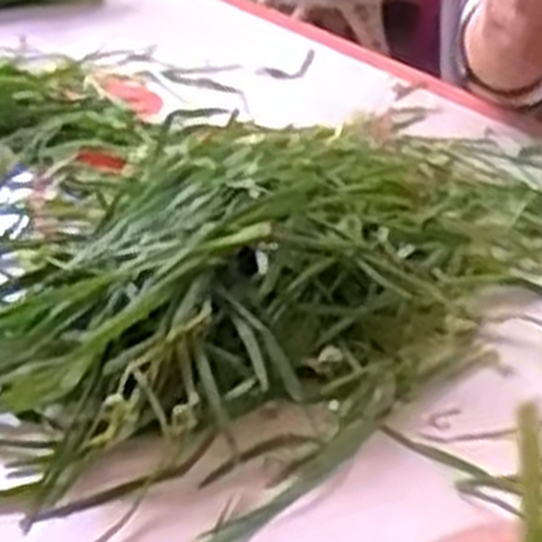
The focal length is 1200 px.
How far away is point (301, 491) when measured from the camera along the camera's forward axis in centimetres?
53.4

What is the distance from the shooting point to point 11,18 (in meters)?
1.167

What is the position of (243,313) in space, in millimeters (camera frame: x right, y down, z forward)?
(-14, 21, 607)

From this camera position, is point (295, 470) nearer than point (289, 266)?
Yes

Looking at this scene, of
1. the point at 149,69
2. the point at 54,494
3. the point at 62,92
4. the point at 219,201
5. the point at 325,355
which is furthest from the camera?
the point at 149,69

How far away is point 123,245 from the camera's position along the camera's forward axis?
648mm

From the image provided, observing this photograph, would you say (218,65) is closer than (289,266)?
No

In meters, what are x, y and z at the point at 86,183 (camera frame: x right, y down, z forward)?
(-0.124, -0.058, 0.810)

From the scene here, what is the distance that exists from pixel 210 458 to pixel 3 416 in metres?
0.107

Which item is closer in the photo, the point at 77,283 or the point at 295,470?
the point at 295,470

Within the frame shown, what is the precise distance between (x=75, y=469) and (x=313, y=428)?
0.113m

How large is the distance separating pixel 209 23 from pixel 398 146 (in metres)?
0.357

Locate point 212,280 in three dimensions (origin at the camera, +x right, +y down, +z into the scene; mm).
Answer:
(-30, 5, 618)

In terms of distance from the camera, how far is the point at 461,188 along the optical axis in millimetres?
837

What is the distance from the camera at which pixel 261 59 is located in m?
1.120

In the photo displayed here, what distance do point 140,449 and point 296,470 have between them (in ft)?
0.236

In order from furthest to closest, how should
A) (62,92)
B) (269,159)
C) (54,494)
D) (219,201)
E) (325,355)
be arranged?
(62,92), (269,159), (219,201), (325,355), (54,494)

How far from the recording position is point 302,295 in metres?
0.630

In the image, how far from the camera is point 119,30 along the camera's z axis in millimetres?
1172

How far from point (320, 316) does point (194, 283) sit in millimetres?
70

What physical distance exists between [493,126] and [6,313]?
497 millimetres

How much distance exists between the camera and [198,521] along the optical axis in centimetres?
50.3

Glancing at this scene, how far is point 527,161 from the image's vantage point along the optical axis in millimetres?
928
